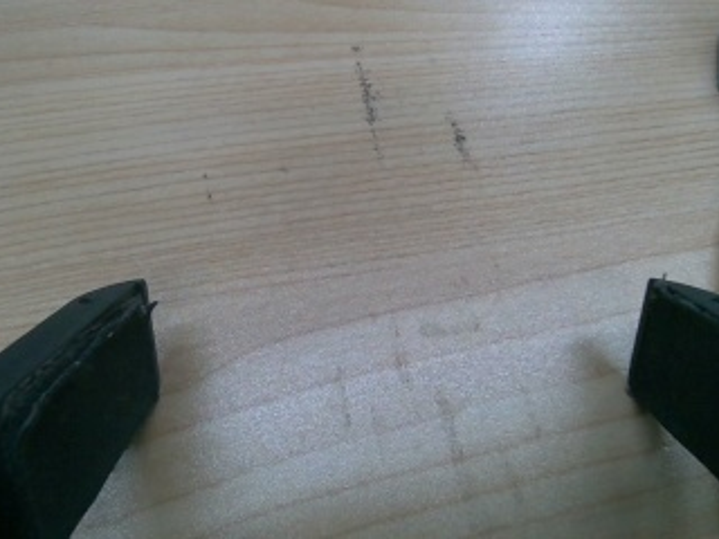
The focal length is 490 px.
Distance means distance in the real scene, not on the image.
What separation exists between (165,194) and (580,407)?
0.338ft

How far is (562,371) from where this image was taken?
3.92 inches

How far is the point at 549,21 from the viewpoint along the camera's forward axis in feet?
0.48

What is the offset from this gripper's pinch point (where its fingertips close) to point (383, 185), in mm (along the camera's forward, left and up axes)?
(5, 0, 28)

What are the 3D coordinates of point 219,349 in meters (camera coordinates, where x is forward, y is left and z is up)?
(0.100, 0.029, -0.017)

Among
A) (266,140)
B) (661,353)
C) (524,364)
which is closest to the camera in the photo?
(661,353)

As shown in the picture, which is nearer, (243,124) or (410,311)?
(410,311)

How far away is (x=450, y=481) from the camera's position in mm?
90

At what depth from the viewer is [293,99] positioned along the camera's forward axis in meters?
0.13

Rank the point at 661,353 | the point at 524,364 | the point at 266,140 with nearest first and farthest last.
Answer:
the point at 661,353
the point at 524,364
the point at 266,140

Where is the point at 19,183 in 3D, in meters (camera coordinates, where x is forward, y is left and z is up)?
(0.117, 0.085, 0.022)

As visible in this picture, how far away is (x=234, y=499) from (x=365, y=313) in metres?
0.04

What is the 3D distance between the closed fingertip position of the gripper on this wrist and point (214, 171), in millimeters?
53

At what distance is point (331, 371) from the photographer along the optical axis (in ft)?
0.32

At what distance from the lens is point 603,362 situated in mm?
101

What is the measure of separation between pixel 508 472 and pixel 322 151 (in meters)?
0.08

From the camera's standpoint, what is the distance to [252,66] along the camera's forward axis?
136 mm

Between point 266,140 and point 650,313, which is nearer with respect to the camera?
point 650,313

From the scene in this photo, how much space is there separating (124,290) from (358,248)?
51 mm

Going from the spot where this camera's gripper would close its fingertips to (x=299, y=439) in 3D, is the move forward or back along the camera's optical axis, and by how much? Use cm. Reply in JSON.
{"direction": "back", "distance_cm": 2.1}

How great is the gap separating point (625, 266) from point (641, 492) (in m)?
0.05

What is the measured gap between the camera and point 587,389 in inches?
3.86

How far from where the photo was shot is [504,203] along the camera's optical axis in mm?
118

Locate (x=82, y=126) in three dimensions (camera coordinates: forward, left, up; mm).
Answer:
(125, 73, 38)

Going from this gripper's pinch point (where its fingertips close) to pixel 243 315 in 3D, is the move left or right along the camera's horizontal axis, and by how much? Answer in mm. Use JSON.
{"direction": "left", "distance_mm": 30}

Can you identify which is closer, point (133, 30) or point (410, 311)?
point (410, 311)

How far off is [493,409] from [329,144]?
0.242ft
